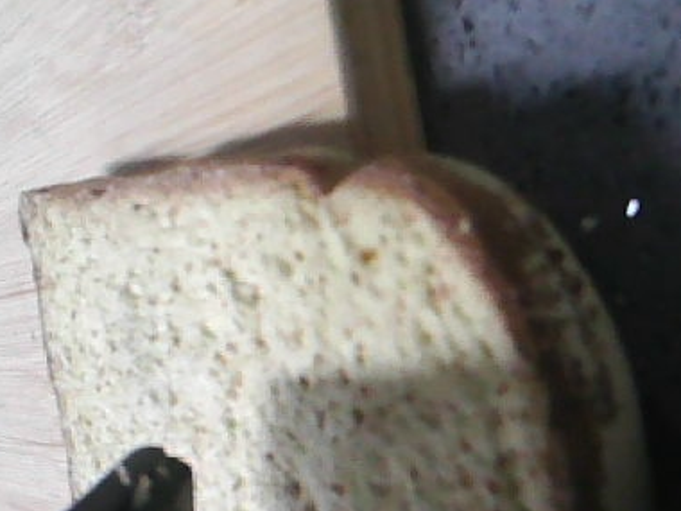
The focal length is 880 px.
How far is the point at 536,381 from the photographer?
91 millimetres

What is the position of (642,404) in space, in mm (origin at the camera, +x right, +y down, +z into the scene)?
(41, 20, 119)

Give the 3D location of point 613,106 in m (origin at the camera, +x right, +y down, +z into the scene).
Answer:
(0.038, -0.021, 0.121)

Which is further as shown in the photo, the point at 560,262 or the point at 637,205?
the point at 637,205

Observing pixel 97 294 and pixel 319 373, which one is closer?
pixel 319 373

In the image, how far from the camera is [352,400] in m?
0.115

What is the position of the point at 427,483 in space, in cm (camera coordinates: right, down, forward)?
(1.0, 2.7, 10.6)

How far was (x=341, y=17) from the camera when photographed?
0.139 m

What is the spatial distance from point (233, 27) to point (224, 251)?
1.86 inches

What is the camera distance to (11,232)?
0.870 feet

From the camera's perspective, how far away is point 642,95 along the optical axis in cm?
11.7

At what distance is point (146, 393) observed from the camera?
166mm

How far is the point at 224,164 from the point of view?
5.27 inches

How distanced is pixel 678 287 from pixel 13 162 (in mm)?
198

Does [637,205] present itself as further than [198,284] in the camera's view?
No

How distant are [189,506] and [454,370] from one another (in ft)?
0.133

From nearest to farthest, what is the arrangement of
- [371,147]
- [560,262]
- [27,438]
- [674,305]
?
1. [560,262]
2. [674,305]
3. [371,147]
4. [27,438]

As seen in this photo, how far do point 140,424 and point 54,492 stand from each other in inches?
4.48

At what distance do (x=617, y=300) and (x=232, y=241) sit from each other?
0.057 meters

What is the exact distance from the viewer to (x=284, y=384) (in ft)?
0.418

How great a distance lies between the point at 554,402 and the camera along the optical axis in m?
0.091

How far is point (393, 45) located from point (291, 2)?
18mm

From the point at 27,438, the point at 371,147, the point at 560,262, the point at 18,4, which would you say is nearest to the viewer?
the point at 560,262
